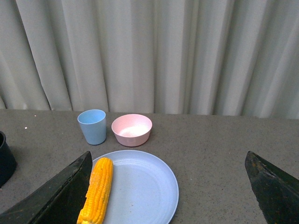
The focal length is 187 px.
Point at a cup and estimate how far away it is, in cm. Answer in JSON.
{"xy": [92, 126], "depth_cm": 49.4}
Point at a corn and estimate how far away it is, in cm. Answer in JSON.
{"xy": [97, 188], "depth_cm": 35.2}
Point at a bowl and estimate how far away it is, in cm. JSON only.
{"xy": [132, 129], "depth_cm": 59.5}
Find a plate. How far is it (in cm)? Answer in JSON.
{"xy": [140, 186], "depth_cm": 40.7}
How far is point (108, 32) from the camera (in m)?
0.57
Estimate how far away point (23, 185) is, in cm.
42.4
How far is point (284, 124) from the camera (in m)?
0.62
